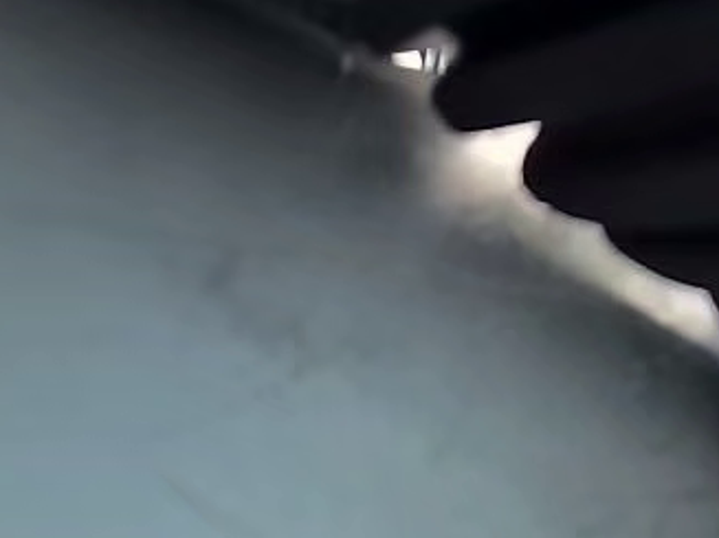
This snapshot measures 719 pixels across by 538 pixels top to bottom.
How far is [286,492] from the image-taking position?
5.9 centimetres

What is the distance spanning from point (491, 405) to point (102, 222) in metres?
0.04

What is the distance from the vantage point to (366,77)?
67 millimetres

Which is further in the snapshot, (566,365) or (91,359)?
(566,365)

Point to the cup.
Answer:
[253, 429]

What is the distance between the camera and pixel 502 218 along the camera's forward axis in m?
0.07

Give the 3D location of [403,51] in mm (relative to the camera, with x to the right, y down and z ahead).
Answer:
(4, -20, 63)

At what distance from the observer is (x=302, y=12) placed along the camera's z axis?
2.48 inches

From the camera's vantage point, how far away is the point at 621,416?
80 mm

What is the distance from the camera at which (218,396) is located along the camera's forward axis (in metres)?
0.06

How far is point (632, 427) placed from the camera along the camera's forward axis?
8.0 centimetres

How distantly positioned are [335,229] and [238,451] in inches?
0.91

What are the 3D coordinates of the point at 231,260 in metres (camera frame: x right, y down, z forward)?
(-0.012, -0.001, 0.060)

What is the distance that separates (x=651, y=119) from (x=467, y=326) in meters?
0.03

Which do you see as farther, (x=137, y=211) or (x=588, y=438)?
(x=588, y=438)

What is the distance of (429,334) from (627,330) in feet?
0.09

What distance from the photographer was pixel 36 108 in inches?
2.12
